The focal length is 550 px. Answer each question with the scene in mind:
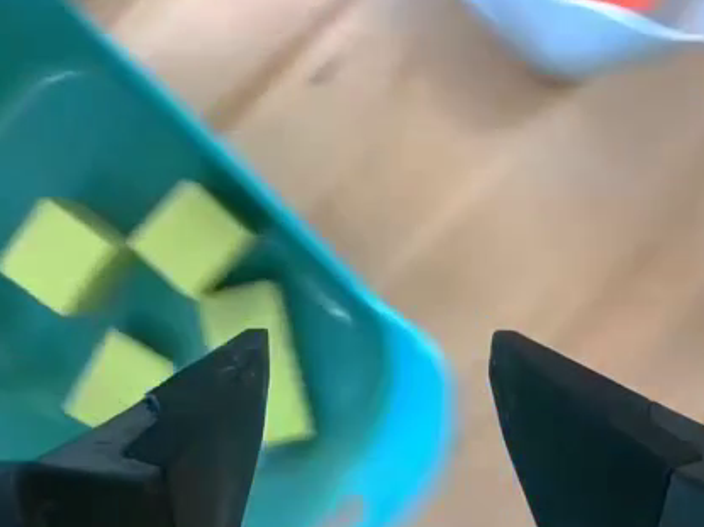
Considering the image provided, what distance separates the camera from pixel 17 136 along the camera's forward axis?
207mm

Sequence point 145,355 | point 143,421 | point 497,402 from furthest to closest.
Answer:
point 145,355, point 497,402, point 143,421

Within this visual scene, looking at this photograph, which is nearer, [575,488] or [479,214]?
[575,488]

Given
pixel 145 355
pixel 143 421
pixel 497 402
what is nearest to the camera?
pixel 143 421

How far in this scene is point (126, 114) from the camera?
20.8 centimetres

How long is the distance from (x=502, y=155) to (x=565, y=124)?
27 millimetres

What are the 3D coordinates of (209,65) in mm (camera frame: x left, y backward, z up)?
(55, -211, 77)

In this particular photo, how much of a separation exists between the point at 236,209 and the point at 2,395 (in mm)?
117

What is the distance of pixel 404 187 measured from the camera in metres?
0.22

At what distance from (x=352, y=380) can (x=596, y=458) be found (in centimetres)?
15.4

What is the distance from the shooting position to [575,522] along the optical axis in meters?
0.08

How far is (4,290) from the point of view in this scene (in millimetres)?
213

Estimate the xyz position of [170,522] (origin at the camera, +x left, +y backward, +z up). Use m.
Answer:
(0.020, -0.059, -0.028)

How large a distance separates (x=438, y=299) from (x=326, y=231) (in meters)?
0.05

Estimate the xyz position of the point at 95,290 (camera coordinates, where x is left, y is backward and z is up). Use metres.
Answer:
(0.093, -0.197, -0.010)

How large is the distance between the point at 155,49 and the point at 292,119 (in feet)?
0.20

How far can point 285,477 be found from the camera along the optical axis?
0.729 feet

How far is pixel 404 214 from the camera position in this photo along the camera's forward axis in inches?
8.52

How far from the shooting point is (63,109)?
207 mm

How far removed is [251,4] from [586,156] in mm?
142

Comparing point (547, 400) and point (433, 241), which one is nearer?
point (547, 400)

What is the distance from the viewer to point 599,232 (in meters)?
0.22
